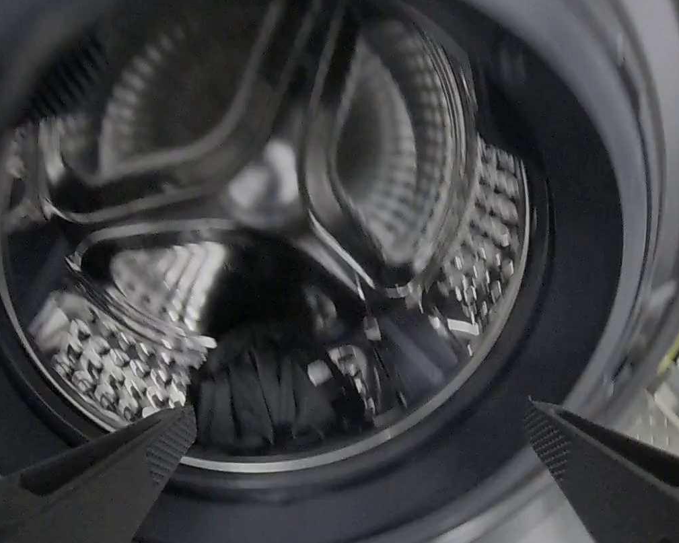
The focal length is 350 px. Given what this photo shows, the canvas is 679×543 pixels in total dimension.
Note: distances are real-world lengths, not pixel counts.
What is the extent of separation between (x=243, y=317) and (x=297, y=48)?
12.71 inches

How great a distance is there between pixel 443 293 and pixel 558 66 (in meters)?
0.390

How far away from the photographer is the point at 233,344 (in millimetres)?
400

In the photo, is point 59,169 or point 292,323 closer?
point 59,169

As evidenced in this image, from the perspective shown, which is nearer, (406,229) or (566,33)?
(566,33)

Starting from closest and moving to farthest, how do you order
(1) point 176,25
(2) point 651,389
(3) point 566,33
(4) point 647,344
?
(3) point 566,33 → (4) point 647,344 → (2) point 651,389 → (1) point 176,25

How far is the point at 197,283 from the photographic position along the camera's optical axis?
0.411 meters

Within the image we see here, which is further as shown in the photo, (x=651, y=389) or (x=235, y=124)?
(x=235, y=124)

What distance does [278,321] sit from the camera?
44.4 cm

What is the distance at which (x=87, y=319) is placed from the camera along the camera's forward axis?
1.134 ft

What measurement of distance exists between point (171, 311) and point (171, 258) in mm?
67

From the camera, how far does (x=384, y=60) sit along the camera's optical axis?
1.131ft

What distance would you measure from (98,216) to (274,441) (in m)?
0.306

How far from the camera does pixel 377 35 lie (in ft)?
1.045

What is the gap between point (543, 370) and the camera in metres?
0.187

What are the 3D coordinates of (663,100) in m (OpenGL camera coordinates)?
(0.121, 0.061, -0.089)

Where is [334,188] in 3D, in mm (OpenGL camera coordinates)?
(-6, 93, -382)

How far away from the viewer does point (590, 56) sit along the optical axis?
0.228 feet

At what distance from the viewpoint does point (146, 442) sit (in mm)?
78

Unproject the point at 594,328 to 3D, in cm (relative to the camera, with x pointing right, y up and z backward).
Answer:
(12.5, -3.1, -14.8)

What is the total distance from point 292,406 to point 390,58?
396 millimetres

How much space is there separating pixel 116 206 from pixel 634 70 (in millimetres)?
435

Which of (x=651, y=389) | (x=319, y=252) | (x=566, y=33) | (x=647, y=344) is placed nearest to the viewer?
(x=566, y=33)
